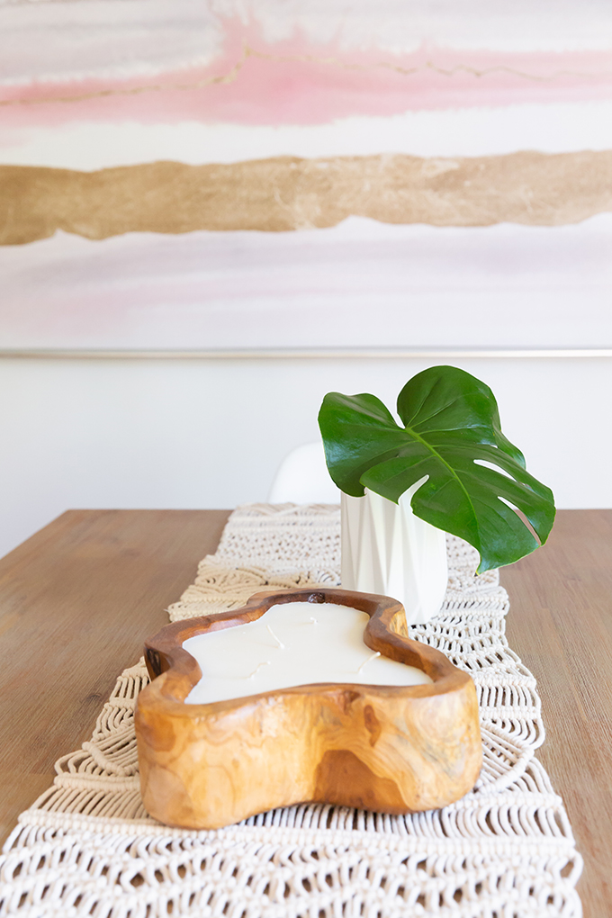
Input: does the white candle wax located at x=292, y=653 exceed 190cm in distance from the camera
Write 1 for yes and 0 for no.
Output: 0
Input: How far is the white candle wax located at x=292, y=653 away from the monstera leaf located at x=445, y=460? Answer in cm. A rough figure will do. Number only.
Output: 32
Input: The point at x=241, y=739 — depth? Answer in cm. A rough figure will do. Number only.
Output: 100
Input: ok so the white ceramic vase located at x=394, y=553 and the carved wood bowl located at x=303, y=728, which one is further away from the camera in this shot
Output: white ceramic vase
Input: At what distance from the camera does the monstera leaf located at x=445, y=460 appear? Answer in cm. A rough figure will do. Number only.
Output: 131
